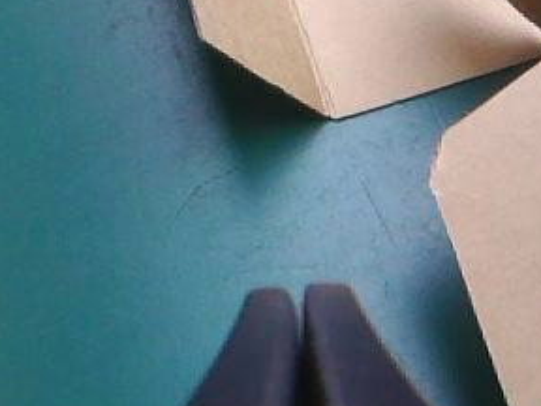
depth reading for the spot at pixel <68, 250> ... 37.4 centimeters.
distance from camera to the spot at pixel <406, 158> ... 37.5 centimeters.
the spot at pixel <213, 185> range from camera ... 37.8 centimeters.
